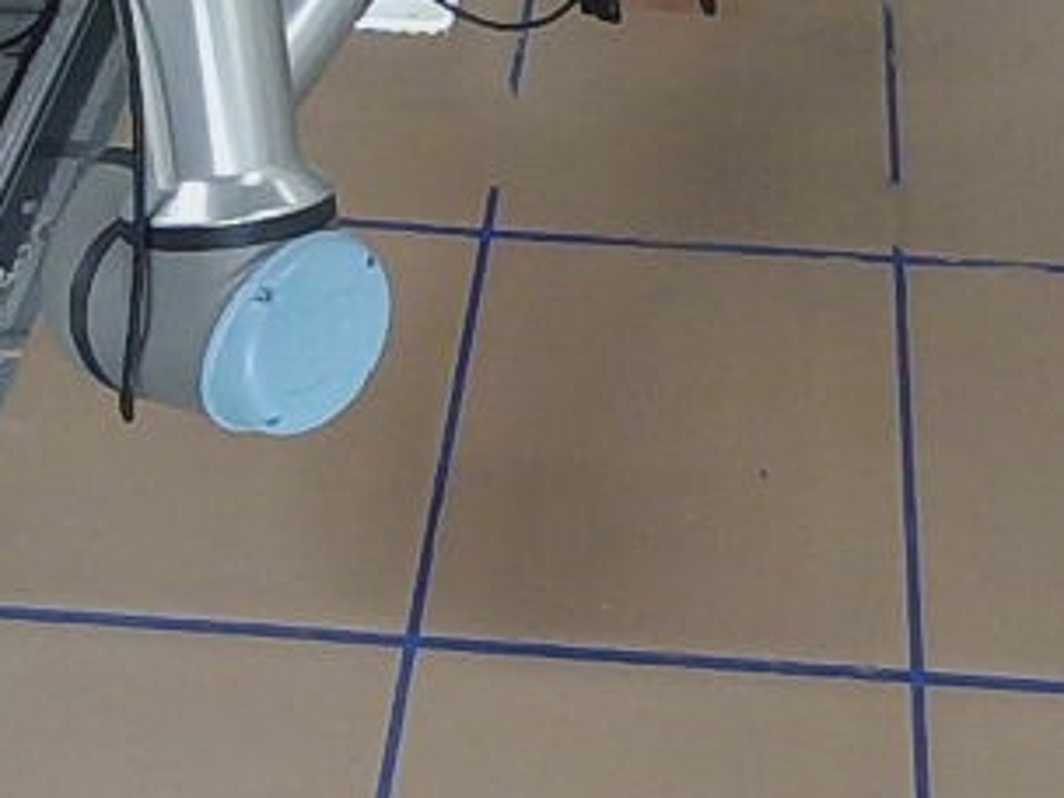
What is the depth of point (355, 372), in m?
0.739
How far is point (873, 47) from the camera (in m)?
1.399
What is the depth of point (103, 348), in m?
0.730
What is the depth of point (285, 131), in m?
0.696
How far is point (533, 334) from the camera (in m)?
1.191
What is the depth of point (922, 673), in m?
1.006
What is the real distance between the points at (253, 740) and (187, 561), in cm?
16.5
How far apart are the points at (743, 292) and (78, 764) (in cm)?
67.0
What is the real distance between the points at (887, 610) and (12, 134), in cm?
188.4
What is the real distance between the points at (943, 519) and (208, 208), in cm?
67.1
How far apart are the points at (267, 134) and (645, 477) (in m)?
0.522
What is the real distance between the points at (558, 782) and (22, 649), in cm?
43.9
